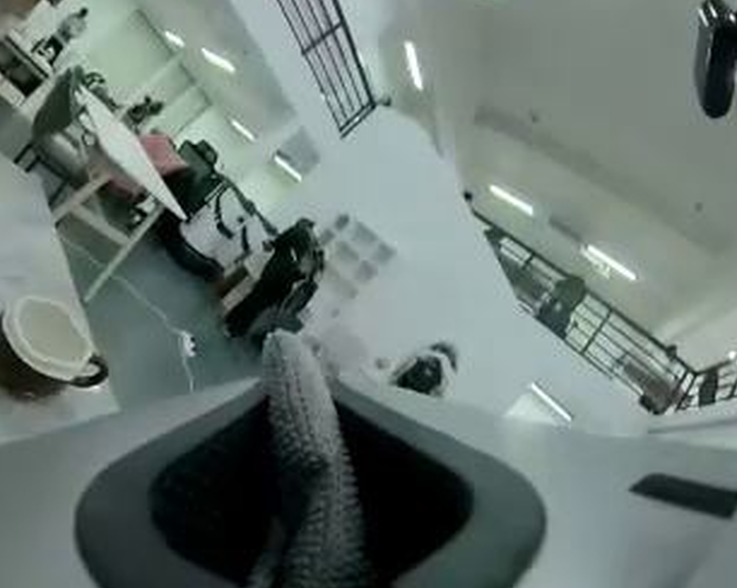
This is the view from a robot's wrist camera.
As for the spot at (367, 193) and the spot at (246, 365), the farther away is the spot at (367, 193).
As for the spot at (454, 85) and the spot at (410, 316), the farther away is the spot at (454, 85).
As for the spot at (56, 155) and the spot at (422, 432), the farther away is the spot at (56, 155).
The depth of the spot at (608, 109) is 417 cm.
The Euclidean distance from the spot at (246, 365) to the spot at (422, 432) measures 346 cm.
Measured in 3D, the distance from the spot at (56, 155) to the spot at (367, 193) is 353 cm.
